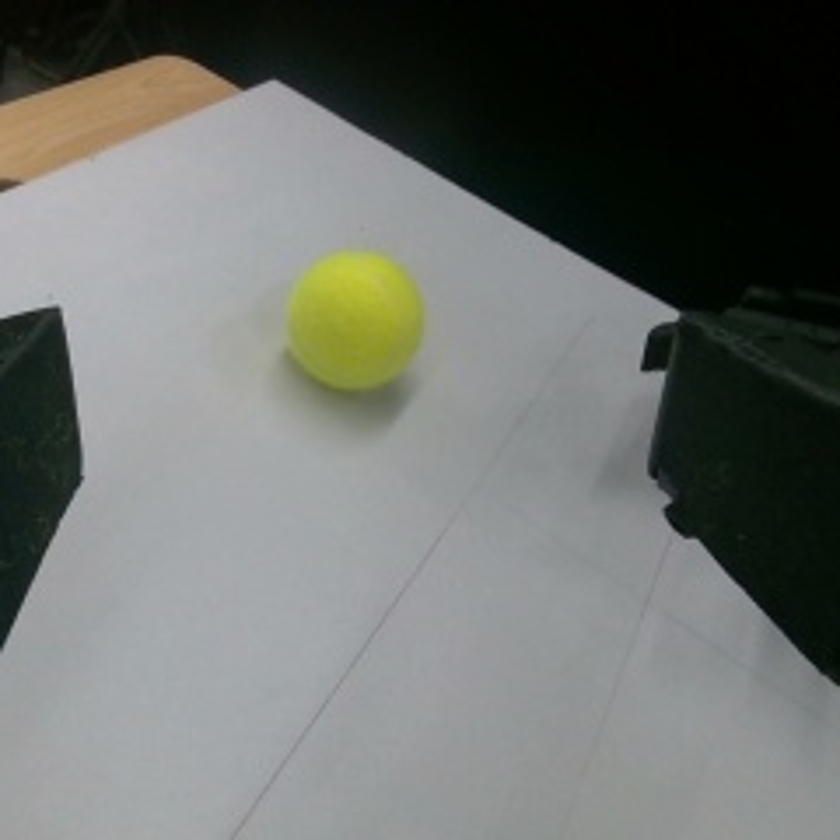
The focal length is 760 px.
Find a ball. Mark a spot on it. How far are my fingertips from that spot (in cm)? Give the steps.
Where the fingertips would meet: at (351, 387), depth ~ 10.8 cm
Ball: at (358, 320), depth ~ 34.1 cm
Ahead = object depth - fingertip depth = 34.1 - 10.8 = 23.3 cm
Right of the fingertips ~ 1.4 cm
Down from the fingertips ~ -4.0 cm
Total distance = sqrt(ahead**2 + right**2 + down**2) = sqrt(23.3**2 + 1.4**2 + (-4.0)**2) = 23.7 cm
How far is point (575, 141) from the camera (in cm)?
107.1
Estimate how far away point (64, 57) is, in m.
1.86
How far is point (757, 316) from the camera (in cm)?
37.0
